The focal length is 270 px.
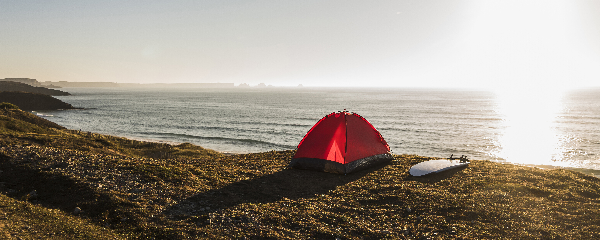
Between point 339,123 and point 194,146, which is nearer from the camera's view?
point 339,123

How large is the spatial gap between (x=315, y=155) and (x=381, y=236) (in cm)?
595

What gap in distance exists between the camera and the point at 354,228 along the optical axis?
650cm

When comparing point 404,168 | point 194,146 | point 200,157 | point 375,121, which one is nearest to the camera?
point 404,168

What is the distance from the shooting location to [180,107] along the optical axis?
76.4 meters

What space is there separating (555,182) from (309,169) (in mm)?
8723

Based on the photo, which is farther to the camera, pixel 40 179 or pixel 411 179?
pixel 411 179

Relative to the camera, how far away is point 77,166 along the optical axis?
9062mm

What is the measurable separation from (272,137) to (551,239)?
3056 centimetres

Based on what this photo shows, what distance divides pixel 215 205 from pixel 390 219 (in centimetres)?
475

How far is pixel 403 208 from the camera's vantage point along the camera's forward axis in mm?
7773

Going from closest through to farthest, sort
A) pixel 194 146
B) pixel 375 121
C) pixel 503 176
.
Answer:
pixel 503 176 → pixel 194 146 → pixel 375 121

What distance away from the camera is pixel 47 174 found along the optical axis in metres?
8.07

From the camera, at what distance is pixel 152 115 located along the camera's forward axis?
57.3m

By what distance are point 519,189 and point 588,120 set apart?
58.6 meters

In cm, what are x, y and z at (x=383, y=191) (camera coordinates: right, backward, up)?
(286, -918, -244)

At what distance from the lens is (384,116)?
57.4m

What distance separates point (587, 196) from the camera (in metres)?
8.02

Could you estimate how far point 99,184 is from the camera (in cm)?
770

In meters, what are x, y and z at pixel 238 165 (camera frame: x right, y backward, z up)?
(-2.96, -13.01, -2.22)

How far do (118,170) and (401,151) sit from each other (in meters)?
24.5

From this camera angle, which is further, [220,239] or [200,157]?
[200,157]

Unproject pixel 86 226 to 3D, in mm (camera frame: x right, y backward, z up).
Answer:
(-4567, -5734, -2267)
